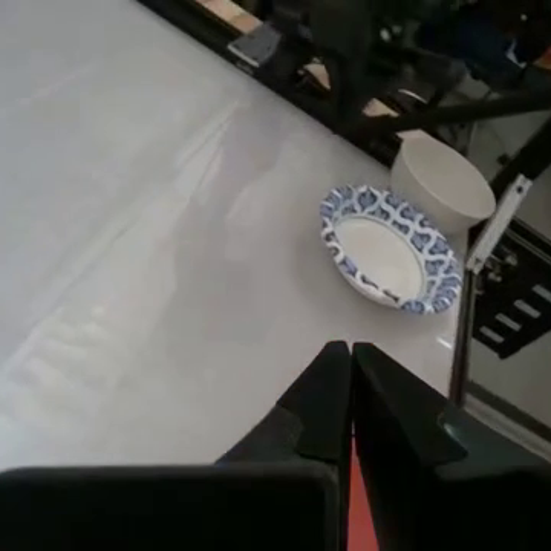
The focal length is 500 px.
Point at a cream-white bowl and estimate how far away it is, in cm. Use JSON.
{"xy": [447, 199], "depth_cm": 68.3}
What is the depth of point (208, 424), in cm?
38.7
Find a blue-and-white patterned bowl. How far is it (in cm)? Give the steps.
Location: (363, 205)
Edges: (330, 192), (446, 308)
Size in pixels = √((446 − 330)² + (308 − 192)²) = 164 px
Physical size ≈ 18.8 cm
Depth = focal length × physical size ÷ size in pixels = 500 × 18.8 ÷ 164 = 57.3 cm
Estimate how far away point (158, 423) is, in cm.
36.9
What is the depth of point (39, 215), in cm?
42.6
